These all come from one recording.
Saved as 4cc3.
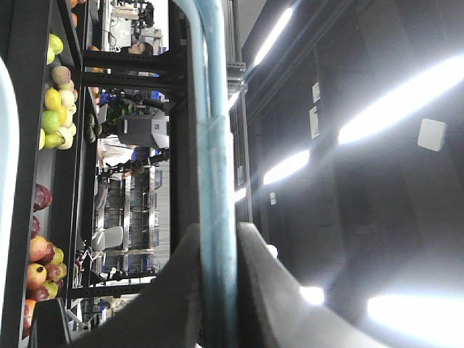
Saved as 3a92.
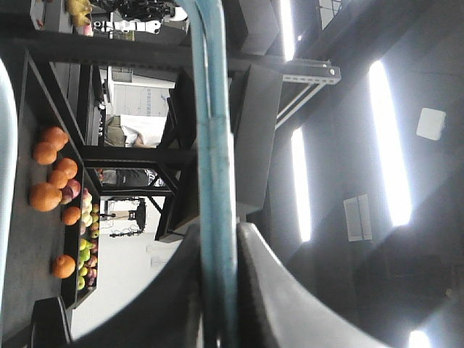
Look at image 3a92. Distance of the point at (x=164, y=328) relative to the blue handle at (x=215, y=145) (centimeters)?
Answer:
4.9 cm
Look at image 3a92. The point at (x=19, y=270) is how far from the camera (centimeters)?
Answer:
109.1 cm
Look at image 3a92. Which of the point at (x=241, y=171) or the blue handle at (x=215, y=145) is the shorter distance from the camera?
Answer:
the blue handle at (x=215, y=145)
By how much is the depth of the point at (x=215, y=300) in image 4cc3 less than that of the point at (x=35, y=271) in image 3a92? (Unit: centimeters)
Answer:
119.5 cm
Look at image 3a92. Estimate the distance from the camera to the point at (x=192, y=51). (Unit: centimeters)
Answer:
9.6 cm
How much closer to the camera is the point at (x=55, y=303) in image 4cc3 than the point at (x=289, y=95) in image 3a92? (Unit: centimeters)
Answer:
96.3 cm
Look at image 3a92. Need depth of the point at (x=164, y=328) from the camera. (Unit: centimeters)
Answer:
6.3 cm
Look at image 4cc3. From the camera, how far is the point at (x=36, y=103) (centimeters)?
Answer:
101.2 cm
